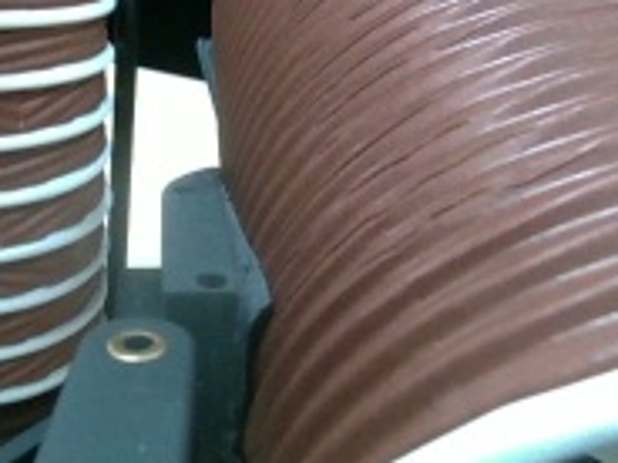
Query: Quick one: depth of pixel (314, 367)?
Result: 7.4 centimeters
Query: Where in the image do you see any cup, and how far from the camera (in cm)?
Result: (549, 166), 6.8 centimeters
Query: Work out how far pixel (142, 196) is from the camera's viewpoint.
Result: 35.6 centimeters
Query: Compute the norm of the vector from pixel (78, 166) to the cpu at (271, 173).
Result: not in frame
